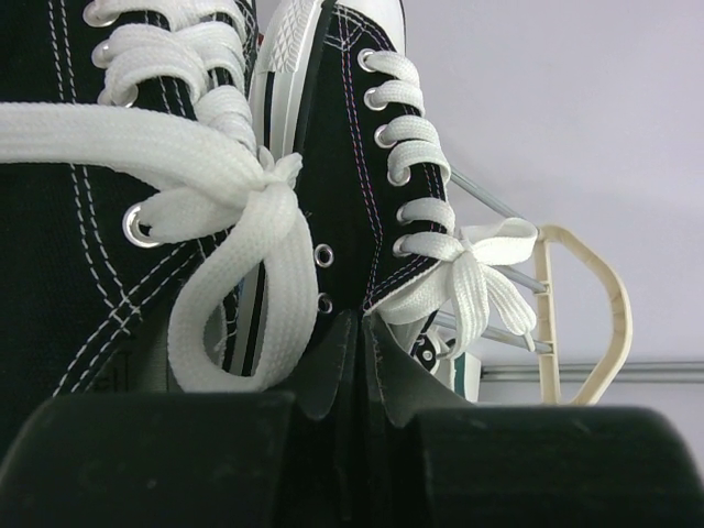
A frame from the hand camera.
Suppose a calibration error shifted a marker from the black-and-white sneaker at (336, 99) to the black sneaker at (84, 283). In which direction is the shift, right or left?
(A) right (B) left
(B) left
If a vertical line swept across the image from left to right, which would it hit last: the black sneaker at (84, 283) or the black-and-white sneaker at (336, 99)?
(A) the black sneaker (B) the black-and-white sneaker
(B) the black-and-white sneaker
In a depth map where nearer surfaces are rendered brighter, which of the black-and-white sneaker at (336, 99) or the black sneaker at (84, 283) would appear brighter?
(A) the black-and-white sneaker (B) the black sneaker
(B) the black sneaker
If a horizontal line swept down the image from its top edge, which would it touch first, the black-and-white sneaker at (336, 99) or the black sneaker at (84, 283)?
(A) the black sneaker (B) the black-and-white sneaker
(B) the black-and-white sneaker
